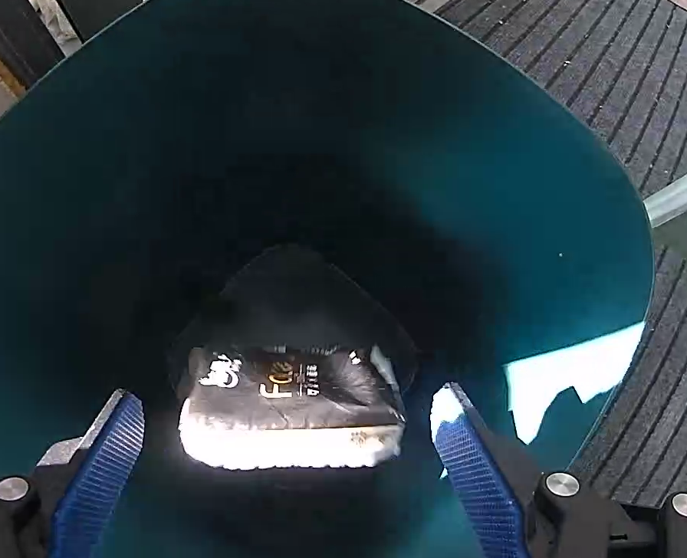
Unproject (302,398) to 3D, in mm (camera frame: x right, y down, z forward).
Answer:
(-14, 42, 162)

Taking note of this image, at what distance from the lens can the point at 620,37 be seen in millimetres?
542

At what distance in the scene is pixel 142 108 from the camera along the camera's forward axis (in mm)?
192

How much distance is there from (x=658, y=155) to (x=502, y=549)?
0.591 meters

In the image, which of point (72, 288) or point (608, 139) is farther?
point (608, 139)

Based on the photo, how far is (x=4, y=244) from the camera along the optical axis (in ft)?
0.533

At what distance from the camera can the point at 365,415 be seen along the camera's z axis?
16.1 centimetres

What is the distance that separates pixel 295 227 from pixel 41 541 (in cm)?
34.7

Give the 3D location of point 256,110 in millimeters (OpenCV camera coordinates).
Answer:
(-46, -92, 244)

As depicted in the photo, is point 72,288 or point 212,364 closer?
point 212,364

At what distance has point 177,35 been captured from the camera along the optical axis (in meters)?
0.177

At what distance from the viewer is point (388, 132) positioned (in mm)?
230

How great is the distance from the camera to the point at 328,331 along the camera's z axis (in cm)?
39.5

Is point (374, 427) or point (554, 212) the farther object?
point (554, 212)

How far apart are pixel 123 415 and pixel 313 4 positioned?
0.178 m

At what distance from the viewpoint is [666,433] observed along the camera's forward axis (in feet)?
1.295

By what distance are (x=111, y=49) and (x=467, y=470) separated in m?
0.192

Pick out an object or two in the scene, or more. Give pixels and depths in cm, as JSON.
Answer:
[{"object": "black packet", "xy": [287, 401], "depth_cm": 16.1}, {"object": "dark teal trash bin", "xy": [134, 117], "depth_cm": 19.2}]
